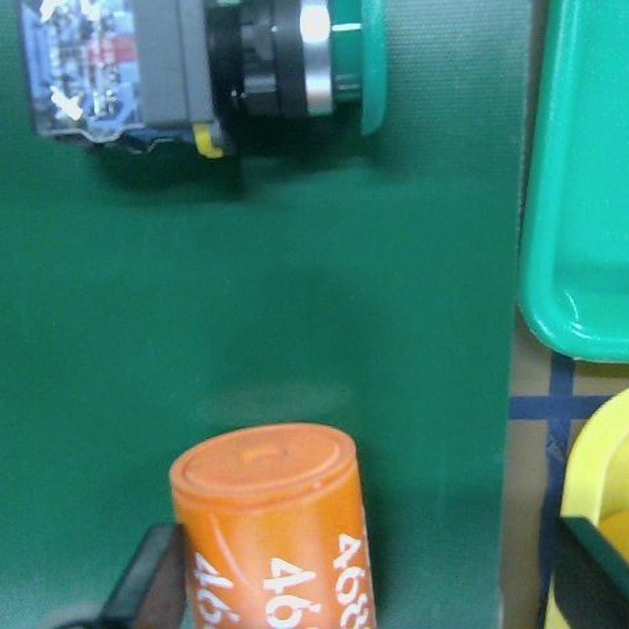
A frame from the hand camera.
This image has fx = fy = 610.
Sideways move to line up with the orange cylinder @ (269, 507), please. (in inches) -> left: 0.9 in
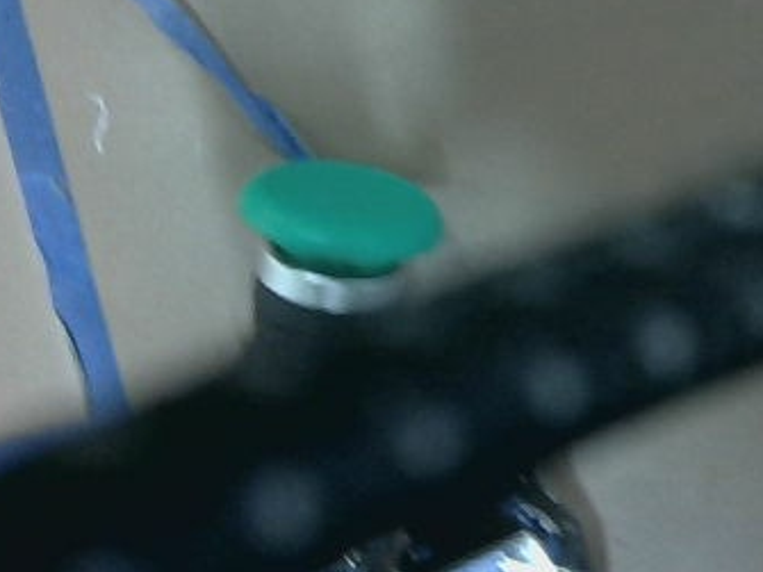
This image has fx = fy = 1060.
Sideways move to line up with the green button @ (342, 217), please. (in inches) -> left: 1.8 in
